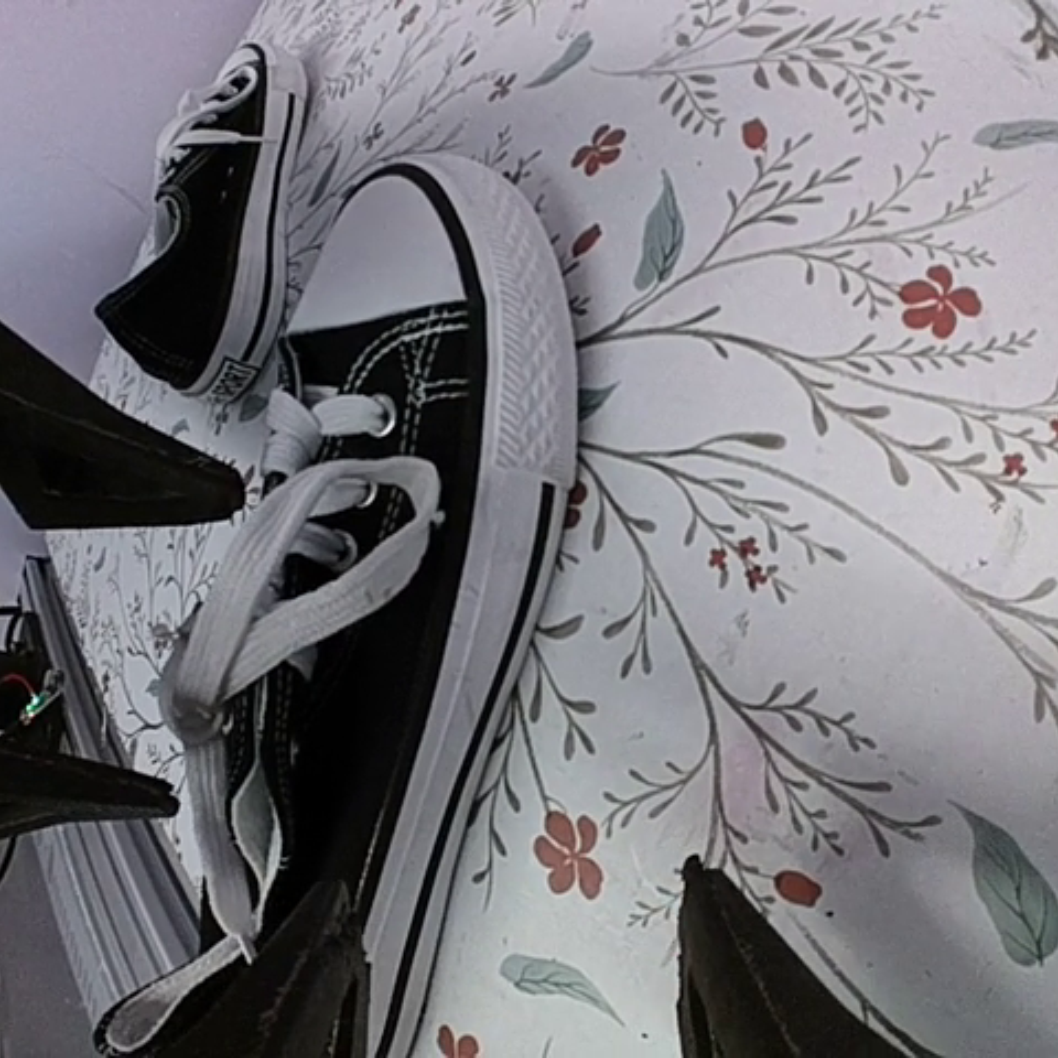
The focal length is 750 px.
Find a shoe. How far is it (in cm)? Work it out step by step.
Pixel: (347, 660)
Endpoints: (215, 586), (516, 673)
Span in pixels = sqrt((516 - 215)^2 + (673 - 586)^2) = 313 px
Actual span: about 6.2 cm
Depth = focal length * actual span / span in pixels = 750 * 6.2 / 313 = 14.9 cm
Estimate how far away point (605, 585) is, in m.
0.149
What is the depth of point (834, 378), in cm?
12.2
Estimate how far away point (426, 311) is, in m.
0.157
